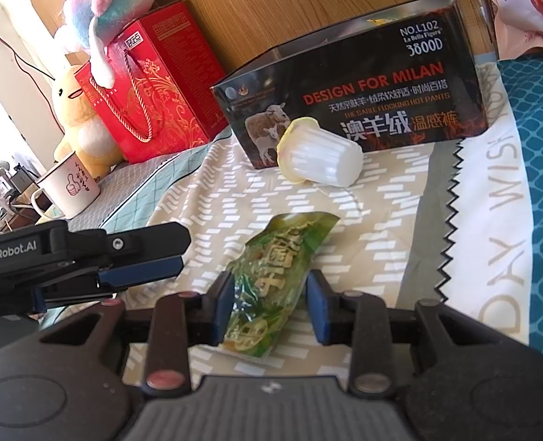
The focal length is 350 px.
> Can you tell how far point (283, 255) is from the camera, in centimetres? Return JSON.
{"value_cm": 15}
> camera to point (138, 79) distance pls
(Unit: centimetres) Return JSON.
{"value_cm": 43}
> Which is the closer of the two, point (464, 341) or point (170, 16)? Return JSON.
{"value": "point (464, 341)"}
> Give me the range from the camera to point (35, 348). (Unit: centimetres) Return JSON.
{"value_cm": 6}
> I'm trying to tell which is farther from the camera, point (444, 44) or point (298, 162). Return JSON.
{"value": "point (298, 162)"}
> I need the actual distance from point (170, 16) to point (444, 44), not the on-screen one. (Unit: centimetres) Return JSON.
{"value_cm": 38}
